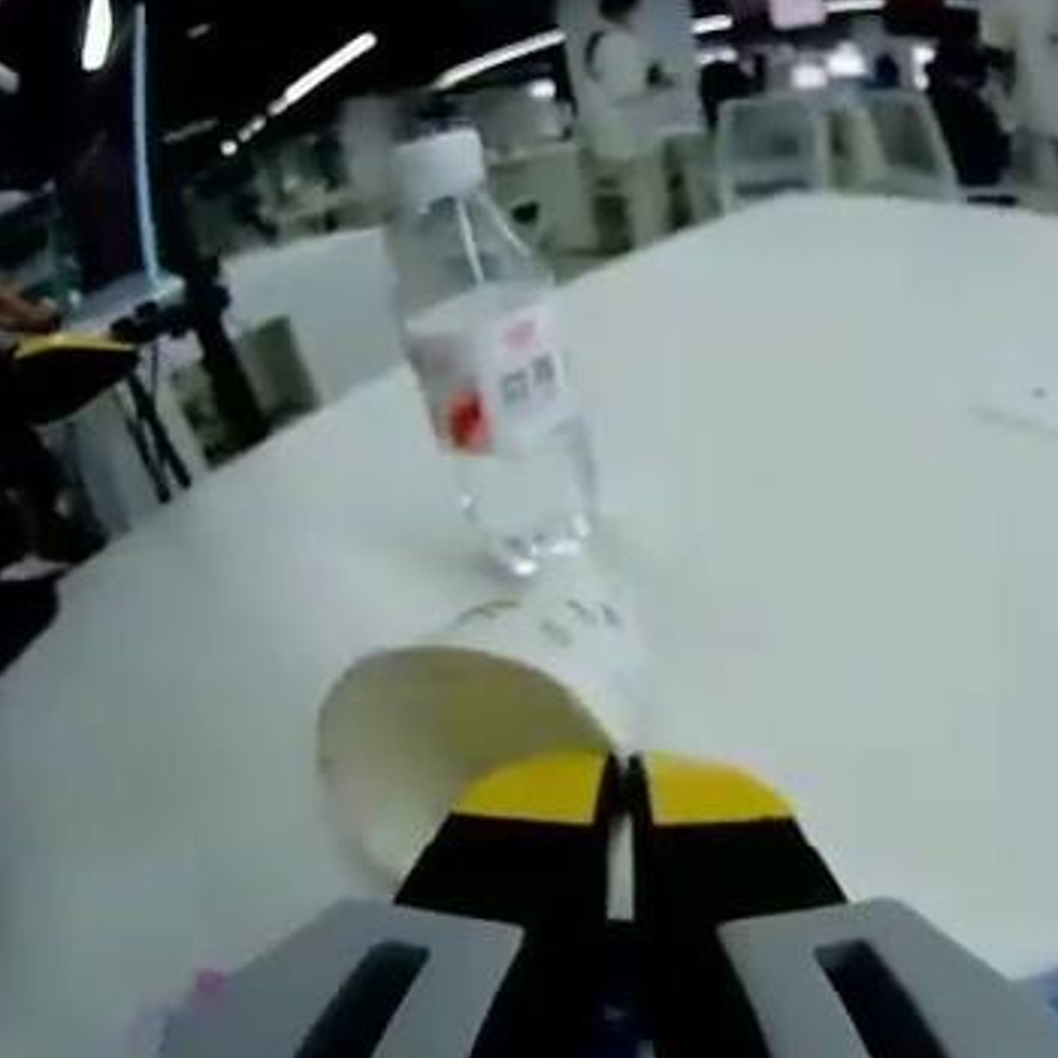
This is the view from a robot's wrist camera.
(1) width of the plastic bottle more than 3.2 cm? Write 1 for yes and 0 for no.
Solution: 1
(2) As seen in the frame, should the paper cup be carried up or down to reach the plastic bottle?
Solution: Up.
